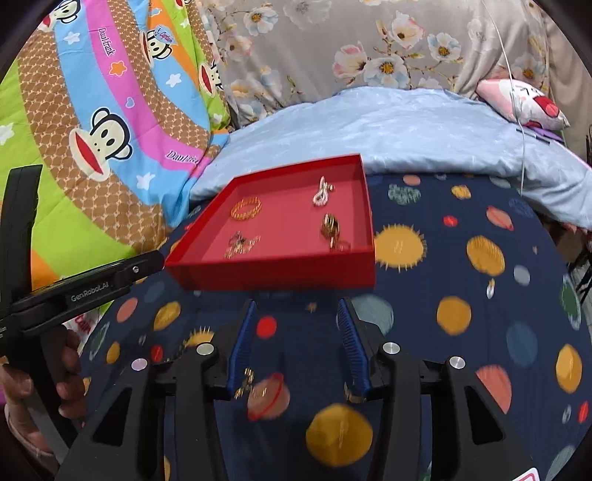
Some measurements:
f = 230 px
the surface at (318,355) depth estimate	6.8 inches
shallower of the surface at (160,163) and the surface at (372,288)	the surface at (372,288)
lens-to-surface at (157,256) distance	6.7 inches
